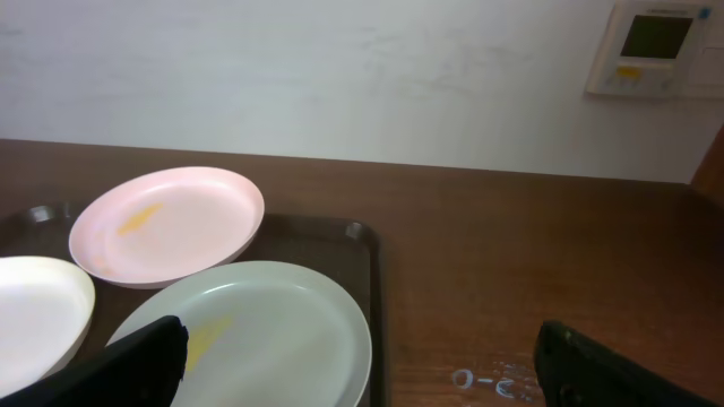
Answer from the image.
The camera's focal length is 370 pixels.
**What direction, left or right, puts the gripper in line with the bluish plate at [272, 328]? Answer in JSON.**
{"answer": "left"}

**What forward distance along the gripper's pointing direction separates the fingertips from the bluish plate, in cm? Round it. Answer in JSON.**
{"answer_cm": 16}

